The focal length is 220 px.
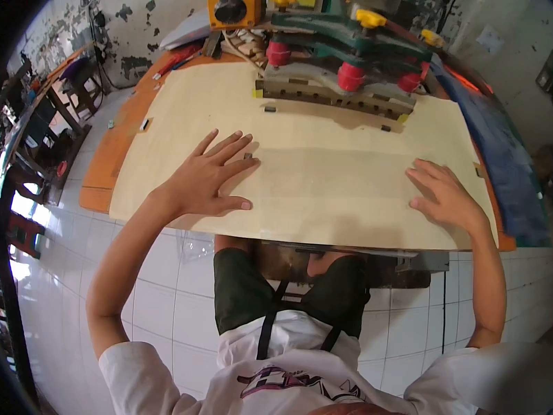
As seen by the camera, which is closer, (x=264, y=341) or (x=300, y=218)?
(x=300, y=218)

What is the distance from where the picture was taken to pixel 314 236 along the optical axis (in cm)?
32.1

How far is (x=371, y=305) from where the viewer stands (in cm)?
108.2

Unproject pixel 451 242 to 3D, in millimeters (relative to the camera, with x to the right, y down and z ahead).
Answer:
(343, 69, 317)

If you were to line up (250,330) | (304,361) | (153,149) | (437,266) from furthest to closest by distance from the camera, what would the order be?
(437,266)
(250,330)
(153,149)
(304,361)

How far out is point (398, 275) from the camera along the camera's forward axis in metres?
1.105

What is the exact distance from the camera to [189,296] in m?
1.117

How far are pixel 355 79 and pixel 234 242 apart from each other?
51.5cm

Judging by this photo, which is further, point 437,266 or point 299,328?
point 437,266

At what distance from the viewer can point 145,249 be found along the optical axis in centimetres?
26.1

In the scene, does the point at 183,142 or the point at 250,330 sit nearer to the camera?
the point at 183,142

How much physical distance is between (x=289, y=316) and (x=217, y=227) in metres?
0.300

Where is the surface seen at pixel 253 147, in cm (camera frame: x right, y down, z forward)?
(-4.4, -11.0, 38.4)

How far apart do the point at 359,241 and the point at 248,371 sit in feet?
0.955

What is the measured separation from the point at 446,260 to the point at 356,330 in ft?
3.018

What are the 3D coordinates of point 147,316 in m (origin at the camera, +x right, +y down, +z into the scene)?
(-0.811, 0.645, 1.008)

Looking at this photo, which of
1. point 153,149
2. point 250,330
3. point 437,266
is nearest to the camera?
point 153,149

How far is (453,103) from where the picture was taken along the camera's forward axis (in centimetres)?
44.2

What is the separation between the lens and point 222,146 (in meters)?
0.325

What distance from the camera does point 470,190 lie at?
34.9 cm

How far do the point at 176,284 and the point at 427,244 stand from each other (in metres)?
1.236

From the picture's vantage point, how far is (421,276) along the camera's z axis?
1.106 metres

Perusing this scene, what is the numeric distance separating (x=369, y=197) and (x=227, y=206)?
237 mm
